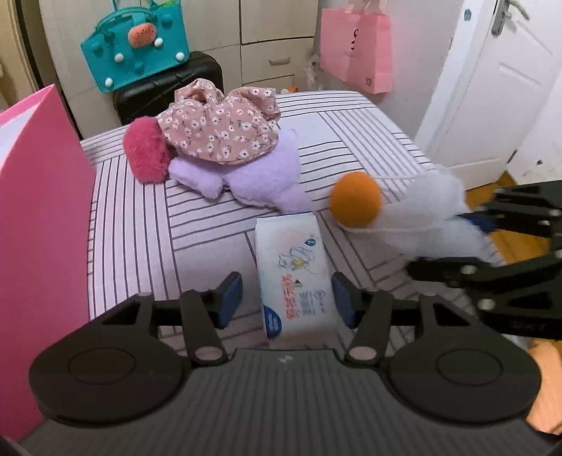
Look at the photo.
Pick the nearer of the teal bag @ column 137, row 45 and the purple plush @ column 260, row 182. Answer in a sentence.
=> Comparing the teal bag @ column 137, row 45 with the purple plush @ column 260, row 182, the nearer to the camera is the purple plush.
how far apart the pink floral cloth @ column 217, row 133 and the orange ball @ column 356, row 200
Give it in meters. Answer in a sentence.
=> The distance separating the pink floral cloth @ column 217, row 133 and the orange ball @ column 356, row 200 is roughly 0.105 meters.
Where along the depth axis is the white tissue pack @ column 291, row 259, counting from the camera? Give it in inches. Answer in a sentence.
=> Relative to the camera, the white tissue pack @ column 291, row 259 sits at a depth of 6.1 inches.
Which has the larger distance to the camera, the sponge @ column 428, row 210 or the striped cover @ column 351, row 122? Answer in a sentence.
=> Of the sponge @ column 428, row 210 and the striped cover @ column 351, row 122, the one sitting further away is the striped cover.
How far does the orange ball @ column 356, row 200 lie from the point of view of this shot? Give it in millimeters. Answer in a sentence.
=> From where the picture was taken, the orange ball @ column 356, row 200 is about 174 millimeters away.
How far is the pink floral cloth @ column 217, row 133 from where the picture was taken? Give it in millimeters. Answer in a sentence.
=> Looking through the camera, the pink floral cloth @ column 217, row 133 is about 170 millimeters away.
